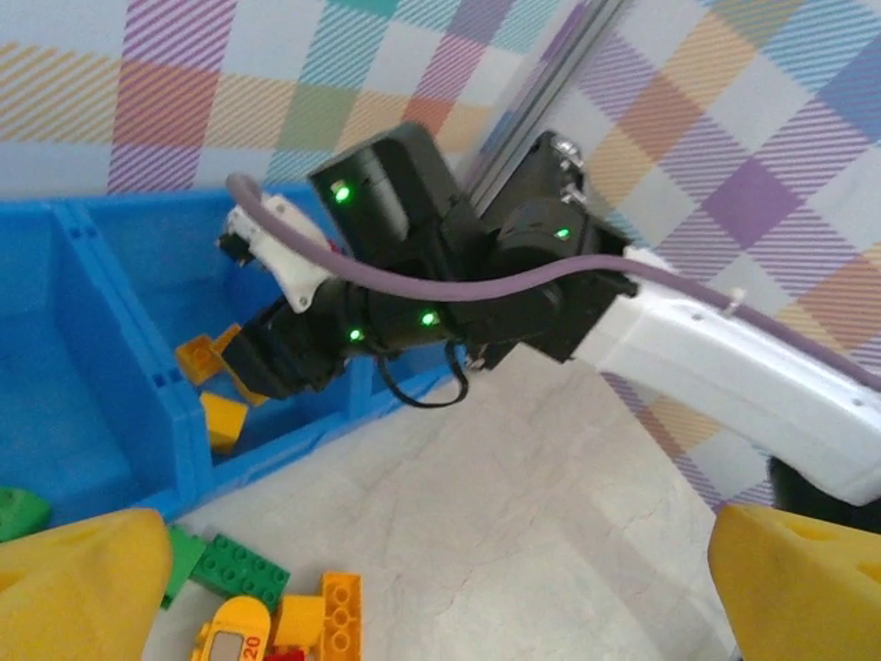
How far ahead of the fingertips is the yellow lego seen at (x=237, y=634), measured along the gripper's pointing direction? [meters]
Around 0.163 meters.

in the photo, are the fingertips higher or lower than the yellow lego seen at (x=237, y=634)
Higher.

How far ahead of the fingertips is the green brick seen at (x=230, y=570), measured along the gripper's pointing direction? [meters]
Around 0.204 meters.

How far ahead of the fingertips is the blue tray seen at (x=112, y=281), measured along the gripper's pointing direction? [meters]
Around 0.288 meters.

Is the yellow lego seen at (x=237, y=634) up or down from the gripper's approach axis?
Down.

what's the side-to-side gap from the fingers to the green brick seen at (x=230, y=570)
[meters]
0.146 meters to the left.

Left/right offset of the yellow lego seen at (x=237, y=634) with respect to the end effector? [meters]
0.130 meters to the left.

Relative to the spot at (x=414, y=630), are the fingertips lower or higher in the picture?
Higher.

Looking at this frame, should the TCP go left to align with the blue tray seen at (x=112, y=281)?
Yes.

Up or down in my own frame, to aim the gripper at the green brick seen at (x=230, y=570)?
Down.

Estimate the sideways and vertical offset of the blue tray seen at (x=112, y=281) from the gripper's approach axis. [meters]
0.226 meters to the left and 0.061 meters down.

